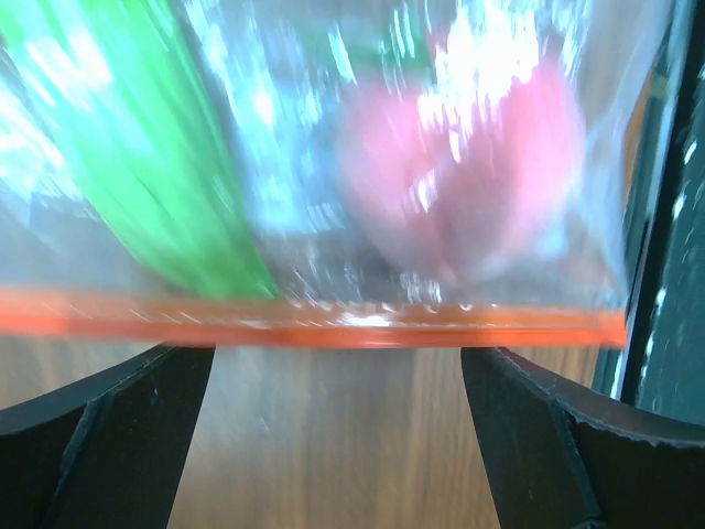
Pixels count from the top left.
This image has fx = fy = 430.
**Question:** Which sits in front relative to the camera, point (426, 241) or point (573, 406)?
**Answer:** Looking at point (426, 241) and point (573, 406), what sits nearer the lens is point (573, 406).

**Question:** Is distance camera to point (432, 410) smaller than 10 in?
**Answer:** Yep.

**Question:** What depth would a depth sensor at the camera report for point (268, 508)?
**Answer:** Relative to the camera, point (268, 508) sits at a depth of 7.6 in.

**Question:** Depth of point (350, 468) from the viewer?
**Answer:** The camera's distance to point (350, 468) comes out to 7.7 in.

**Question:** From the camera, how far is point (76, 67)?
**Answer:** In this image, the depth of point (76, 67) is roughly 5.5 in.

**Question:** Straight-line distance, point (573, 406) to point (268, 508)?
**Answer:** The vector from point (573, 406) to point (268, 508) has a length of 6.4 in.

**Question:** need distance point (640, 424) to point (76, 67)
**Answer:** Taking depth into account, point (640, 424) and point (76, 67) are 7.1 in apart.

